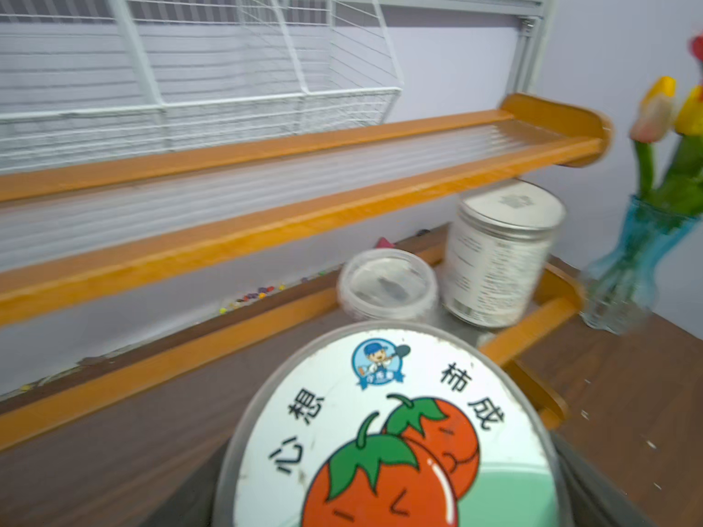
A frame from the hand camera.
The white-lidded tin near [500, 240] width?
Looks like 0.078 metres.
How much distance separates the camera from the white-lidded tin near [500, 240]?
About 0.229 metres from the camera.
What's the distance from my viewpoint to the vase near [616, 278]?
Around 0.464 metres.
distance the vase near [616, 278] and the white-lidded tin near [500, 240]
About 0.353 metres.
